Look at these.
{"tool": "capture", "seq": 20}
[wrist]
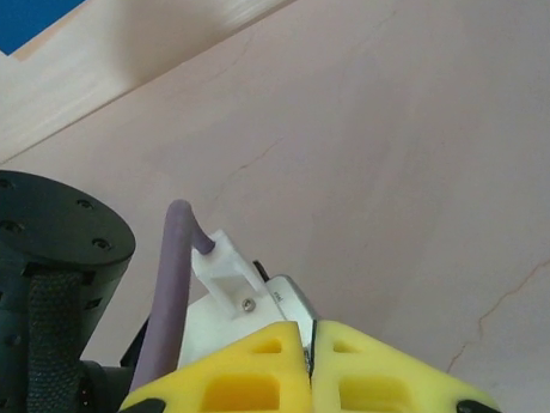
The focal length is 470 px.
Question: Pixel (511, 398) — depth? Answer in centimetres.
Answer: 23.2

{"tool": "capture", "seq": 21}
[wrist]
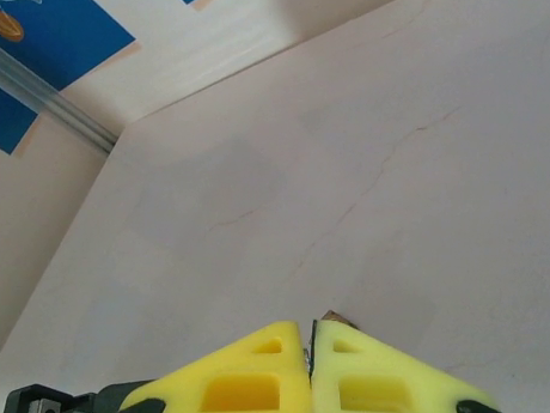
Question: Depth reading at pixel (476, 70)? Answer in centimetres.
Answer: 40.3

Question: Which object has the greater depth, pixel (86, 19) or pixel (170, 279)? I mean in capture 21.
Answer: pixel (86, 19)

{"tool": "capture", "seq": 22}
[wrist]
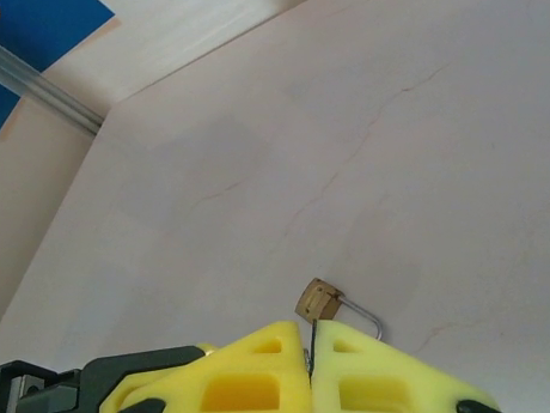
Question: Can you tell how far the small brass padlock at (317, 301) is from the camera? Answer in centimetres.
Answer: 33.2

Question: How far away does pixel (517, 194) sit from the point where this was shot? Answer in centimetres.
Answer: 28.2

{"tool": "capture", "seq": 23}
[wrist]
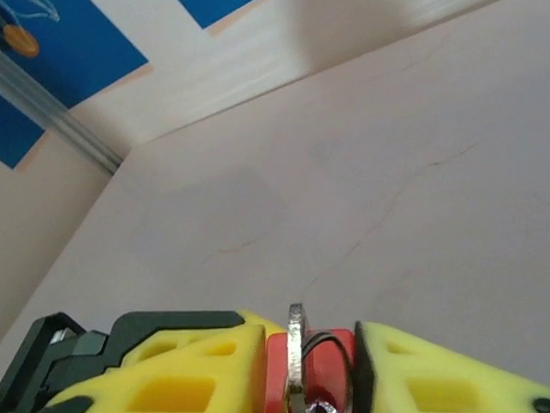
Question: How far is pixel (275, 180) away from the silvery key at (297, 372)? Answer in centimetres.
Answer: 45.1

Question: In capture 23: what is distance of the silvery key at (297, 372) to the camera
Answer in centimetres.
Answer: 8.8

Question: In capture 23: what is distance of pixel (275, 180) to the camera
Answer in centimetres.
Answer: 53.5

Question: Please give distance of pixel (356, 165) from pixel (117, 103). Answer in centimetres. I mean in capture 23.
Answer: 54.4

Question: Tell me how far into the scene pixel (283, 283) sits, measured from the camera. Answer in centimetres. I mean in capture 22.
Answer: 38.0

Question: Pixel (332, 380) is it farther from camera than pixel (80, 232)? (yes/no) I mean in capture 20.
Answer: no

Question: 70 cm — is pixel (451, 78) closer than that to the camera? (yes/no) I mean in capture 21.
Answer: yes

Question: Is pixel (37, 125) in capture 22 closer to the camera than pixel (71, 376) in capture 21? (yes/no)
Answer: no

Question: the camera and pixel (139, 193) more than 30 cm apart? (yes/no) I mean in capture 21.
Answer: yes

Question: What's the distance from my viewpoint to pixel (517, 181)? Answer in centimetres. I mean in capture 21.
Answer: 32.0

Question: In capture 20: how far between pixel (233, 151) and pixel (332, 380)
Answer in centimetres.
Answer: 40.6

